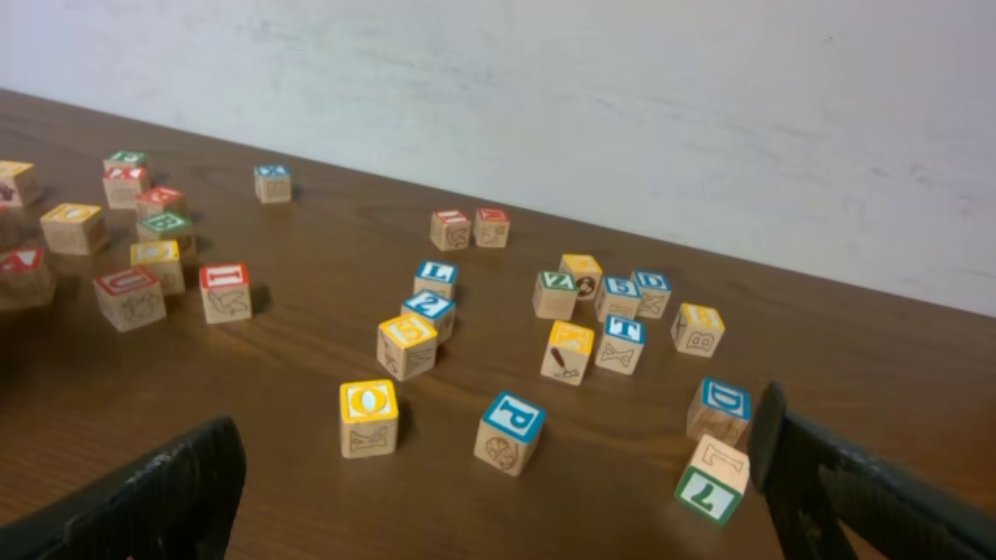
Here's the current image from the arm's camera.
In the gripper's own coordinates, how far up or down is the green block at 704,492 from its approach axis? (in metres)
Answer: Down: 0.157 metres
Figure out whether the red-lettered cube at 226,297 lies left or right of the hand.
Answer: Left
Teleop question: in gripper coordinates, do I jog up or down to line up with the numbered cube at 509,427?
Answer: Down
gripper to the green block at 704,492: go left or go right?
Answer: Right
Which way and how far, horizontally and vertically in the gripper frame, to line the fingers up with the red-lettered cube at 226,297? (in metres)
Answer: Left: 0.188 metres and down: 0.087 metres
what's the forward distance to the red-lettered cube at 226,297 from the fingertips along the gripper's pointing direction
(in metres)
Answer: 0.240 metres
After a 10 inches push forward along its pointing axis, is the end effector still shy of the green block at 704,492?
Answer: No
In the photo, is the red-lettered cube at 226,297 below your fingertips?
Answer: No
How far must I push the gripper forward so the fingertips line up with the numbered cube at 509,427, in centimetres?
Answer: 14.7 centimetres
